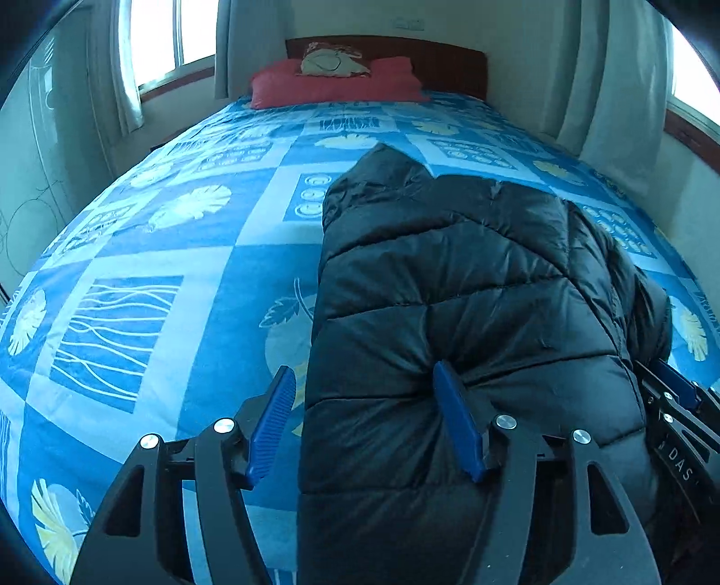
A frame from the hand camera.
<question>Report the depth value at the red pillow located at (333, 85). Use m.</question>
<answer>0.952 metres.</answer>
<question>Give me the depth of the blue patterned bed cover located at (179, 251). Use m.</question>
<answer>It's 0.261 metres away.</answer>
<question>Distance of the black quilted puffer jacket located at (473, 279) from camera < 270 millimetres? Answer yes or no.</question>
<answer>Yes.</answer>
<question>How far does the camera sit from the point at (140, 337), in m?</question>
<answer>It's about 0.185 metres away.</answer>
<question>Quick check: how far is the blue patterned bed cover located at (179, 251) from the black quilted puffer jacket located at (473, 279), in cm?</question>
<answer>Somewhere around 29.8 centimetres.</answer>
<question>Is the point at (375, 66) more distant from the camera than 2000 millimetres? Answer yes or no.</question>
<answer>No.</answer>
